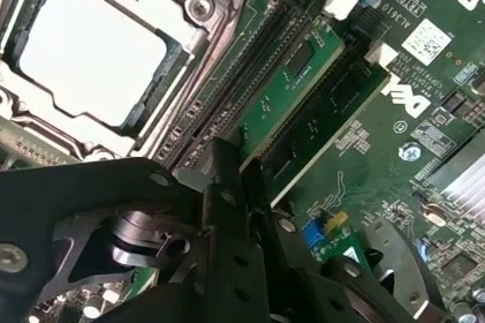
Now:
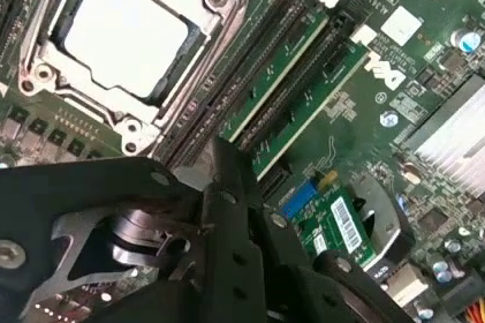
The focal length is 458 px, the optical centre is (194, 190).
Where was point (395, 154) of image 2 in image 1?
[416, 191]
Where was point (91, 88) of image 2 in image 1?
[54, 115]
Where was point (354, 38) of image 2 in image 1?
[370, 58]
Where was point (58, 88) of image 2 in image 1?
[15, 115]
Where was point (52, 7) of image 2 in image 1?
[4, 20]
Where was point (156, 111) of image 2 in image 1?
[131, 142]
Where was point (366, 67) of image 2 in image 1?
[383, 91]
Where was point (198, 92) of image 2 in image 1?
[182, 120]
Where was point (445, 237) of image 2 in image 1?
[473, 285]
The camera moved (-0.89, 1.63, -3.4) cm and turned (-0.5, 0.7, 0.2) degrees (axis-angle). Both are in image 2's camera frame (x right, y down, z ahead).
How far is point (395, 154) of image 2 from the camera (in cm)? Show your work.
In image 1: (416, 191)
Lens distortion: small
Corrected for the turn = (416, 191) rotated by (0.5, -0.7, -0.2) degrees = (409, 186)
Parallax in y = 186 − 154 = 32 px
Pixels from centre = 186 − 190 = -4 px
Depth = (focal length × move down − pixels from centre × move ahead) / parallax = (458 × 1.63 − (-4) × (-3.4)) / 32 = (746.54 − 13.6) / 32 = 732.94 / 32 = 22.9 cm
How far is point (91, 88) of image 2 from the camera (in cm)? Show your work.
In image 1: (54, 115)
Lens distortion: small
Corrected for the turn = (54, 115) rotated by (0.5, -0.7, -0.2) degrees = (47, 111)
Parallax in x = 47 − 91 = -44 px
Pixels from centre = 47 − 194 = -147 px
Depth = (focal length × move right − pixels from centre × move ahead) / parallax = (458 × (-0.89) − (-147) × (-3.4)) / (-44) = (-407.62 − 499.8) / (-44) = -907.42 / (-44) = 20.6 cm
